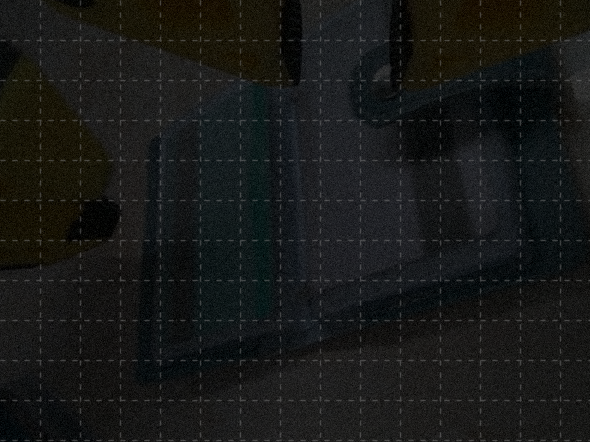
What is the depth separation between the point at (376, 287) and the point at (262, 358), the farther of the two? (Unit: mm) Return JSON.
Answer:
{"estimate_mm": 35}
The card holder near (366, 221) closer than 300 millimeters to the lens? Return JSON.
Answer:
{"estimate": true}
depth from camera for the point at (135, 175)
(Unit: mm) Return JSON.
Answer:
{"estimate_mm": 267}
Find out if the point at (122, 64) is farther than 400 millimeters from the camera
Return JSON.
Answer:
{"estimate": false}
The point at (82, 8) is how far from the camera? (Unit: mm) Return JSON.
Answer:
{"estimate_mm": 69}
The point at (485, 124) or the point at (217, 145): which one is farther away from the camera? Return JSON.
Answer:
{"estimate": "point at (217, 145)"}
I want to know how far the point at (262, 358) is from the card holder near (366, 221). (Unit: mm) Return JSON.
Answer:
{"estimate_mm": 59}
